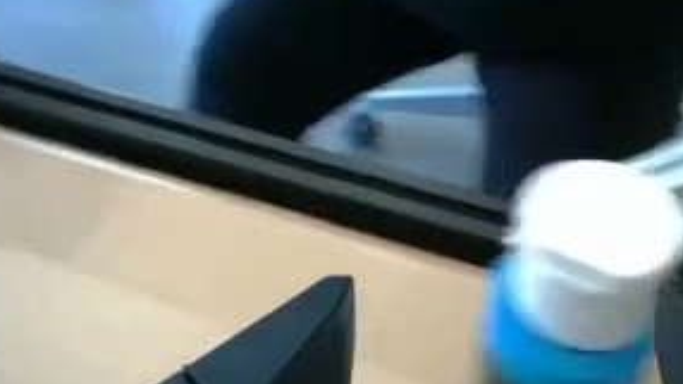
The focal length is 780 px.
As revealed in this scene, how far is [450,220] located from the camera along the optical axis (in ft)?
0.85

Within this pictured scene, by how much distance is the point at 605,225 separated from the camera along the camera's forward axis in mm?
123

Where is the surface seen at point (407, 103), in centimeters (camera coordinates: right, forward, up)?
(13.1, 150.0, 17.2)

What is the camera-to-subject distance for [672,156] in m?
0.21

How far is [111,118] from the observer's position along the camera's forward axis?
30.0 centimetres

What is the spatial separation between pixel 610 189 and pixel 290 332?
6.8 centimetres

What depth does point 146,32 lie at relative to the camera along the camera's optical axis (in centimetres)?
181.9

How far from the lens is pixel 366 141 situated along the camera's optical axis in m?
1.48

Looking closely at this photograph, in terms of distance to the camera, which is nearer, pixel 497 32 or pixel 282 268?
pixel 282 268

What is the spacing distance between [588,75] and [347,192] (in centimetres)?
38.3

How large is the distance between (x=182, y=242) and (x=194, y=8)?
172.7 centimetres

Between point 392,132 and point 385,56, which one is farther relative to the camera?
point 392,132

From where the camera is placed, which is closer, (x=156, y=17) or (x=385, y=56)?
(x=385, y=56)

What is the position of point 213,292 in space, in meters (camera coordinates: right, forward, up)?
(-0.038, 0.243, -0.031)

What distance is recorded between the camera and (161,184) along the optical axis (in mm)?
278

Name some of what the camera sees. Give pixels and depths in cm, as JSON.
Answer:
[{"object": "bottle", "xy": [557, 370], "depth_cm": 13.6}]

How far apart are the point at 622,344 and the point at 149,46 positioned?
1.75m

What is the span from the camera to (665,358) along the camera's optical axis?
0.319ft
